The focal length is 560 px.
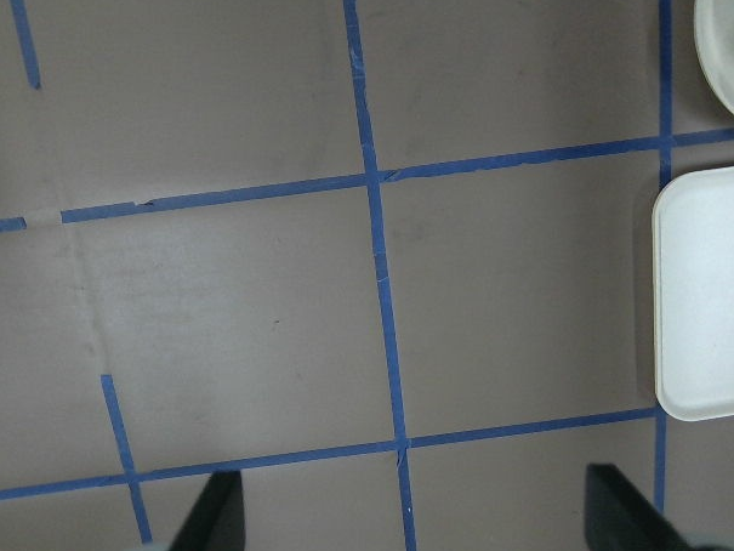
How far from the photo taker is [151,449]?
19.77 inches

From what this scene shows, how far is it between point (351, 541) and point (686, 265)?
38.9cm

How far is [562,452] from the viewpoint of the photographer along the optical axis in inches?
20.28

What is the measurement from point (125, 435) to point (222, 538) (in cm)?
42.1

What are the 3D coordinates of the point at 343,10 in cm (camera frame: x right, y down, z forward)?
(-1.7, -19.6, 41.7)

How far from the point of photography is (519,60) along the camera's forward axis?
42.9 centimetres

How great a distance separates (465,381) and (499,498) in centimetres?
12.4

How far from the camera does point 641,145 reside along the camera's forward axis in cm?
44.8

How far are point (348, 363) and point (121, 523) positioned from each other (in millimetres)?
263

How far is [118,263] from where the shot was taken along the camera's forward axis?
45.9 centimetres

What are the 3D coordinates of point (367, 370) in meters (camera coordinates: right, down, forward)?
(0.000, 0.083, 0.489)

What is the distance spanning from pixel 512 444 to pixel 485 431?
0.094ft

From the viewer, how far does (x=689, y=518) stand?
53.7cm

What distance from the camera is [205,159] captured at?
44.0cm

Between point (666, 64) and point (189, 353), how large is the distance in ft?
1.468

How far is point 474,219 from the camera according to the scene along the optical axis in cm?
45.9

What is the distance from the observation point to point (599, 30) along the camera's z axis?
42.6 centimetres

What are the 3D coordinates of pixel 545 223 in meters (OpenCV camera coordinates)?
(0.146, -0.042, 0.461)

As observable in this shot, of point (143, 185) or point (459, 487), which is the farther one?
point (459, 487)

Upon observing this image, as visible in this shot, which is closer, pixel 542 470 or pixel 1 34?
pixel 1 34
